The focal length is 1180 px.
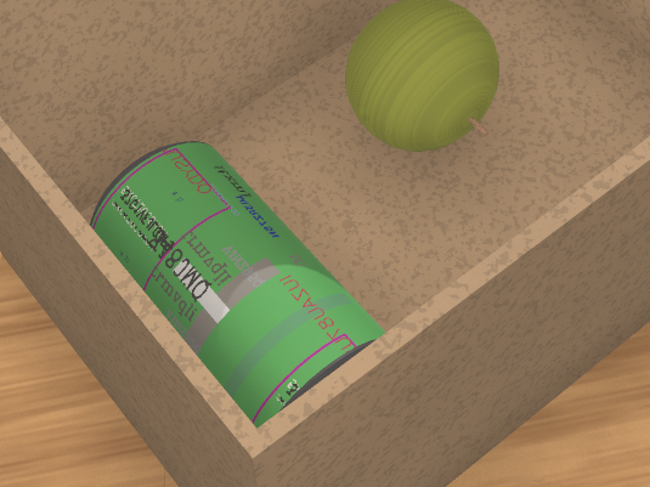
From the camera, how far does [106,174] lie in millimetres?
512

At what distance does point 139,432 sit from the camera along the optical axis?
46.6cm

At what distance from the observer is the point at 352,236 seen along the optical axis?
0.51 metres

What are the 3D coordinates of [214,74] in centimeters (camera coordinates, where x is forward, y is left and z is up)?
(51.4, 4.9, 7.4)

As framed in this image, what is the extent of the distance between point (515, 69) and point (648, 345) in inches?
5.86

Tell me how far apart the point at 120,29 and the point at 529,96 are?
201 mm

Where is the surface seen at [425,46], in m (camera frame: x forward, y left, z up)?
(0.482, -0.041, 0.081)

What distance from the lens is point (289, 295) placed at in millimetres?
424

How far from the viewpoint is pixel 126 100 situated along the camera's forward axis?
1.592 feet

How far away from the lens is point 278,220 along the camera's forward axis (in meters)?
0.46

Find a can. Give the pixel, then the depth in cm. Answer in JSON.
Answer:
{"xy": [230, 277], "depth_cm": 42.8}

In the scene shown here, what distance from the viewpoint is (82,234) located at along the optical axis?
1.047 ft

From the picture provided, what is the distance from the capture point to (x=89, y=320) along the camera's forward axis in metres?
0.39

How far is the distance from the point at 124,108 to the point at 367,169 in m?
0.11
